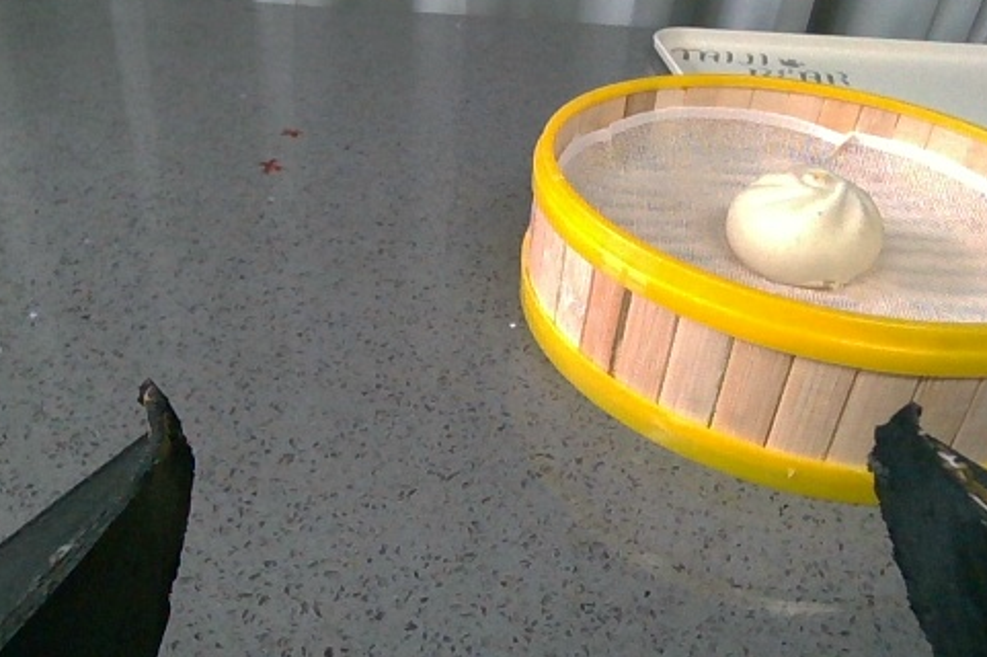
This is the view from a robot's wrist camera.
depth to the cream-white bun @ 803,224 - 31 centimetres
the cream-white bun @ 803,224_width - 6 centimetres
